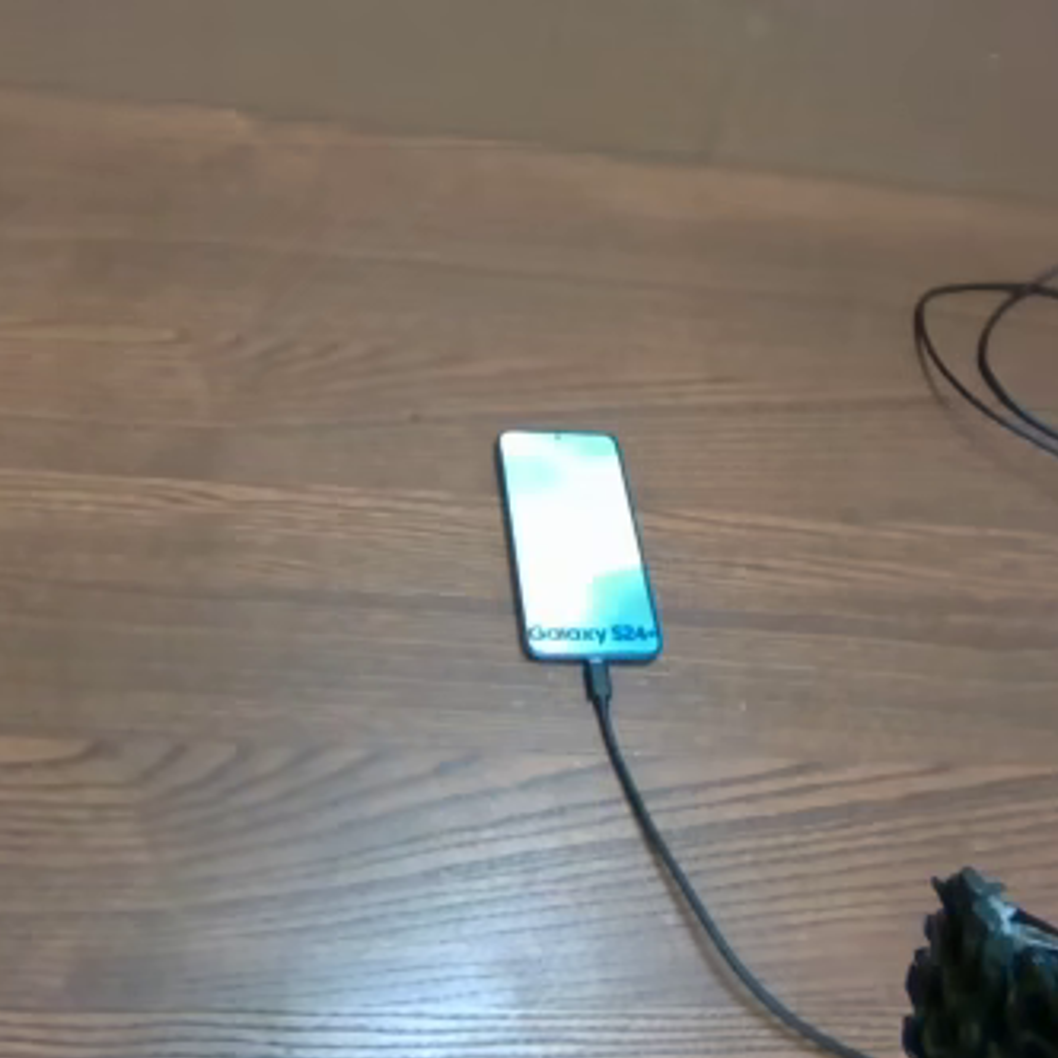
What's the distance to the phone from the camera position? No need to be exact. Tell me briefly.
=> The z-distance from the camera to the phone is 58 cm.
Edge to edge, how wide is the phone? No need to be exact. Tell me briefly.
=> The width across the phone works out to 8 cm.
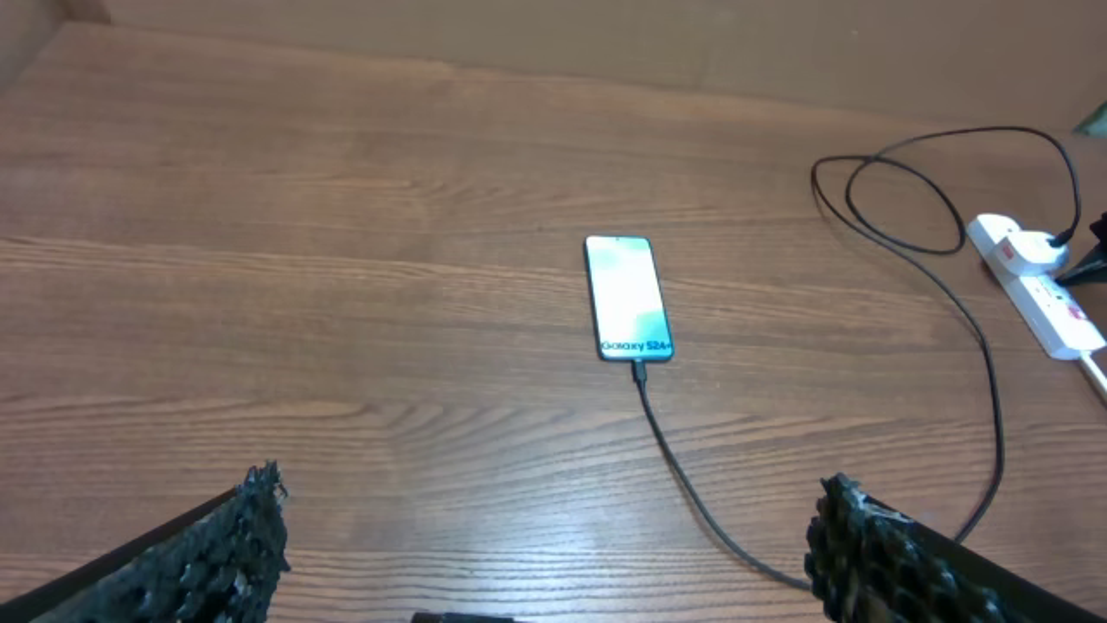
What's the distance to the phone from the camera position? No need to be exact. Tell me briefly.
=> The z-distance from the camera to the phone is 58 cm.
